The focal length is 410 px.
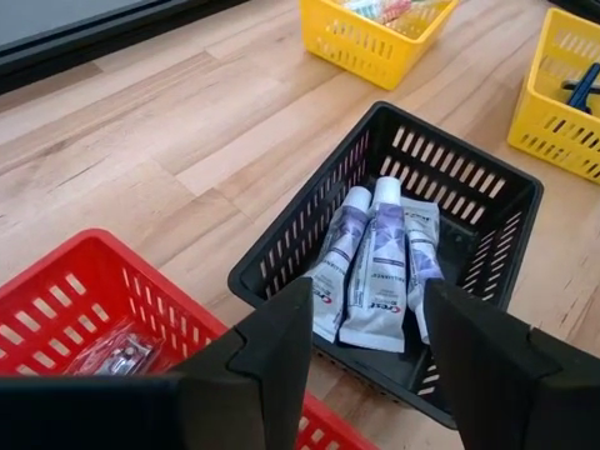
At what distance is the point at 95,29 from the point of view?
12.43 inches

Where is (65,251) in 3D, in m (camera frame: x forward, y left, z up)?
(0.166, 0.091, -0.011)

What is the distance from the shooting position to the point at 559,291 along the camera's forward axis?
247mm

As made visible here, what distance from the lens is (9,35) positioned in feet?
0.980

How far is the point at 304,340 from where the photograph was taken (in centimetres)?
9.1

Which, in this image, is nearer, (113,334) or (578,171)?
(113,334)

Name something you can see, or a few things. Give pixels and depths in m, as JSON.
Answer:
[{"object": "black bin", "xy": [433, 188], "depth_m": 0.263}]

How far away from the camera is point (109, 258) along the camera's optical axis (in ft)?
0.579

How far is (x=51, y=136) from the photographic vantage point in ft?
0.891

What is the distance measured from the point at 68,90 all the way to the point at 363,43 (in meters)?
0.218

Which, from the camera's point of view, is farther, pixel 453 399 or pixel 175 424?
pixel 453 399

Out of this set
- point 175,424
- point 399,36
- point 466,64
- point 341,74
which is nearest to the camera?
point 175,424

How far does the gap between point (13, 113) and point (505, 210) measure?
0.322 meters

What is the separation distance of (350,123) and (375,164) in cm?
5.9

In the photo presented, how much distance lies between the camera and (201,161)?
275 millimetres

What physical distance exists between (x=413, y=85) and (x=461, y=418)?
0.323 m

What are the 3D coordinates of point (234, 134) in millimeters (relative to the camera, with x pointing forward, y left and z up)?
(293, 46, 65)

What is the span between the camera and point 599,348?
0.227 m
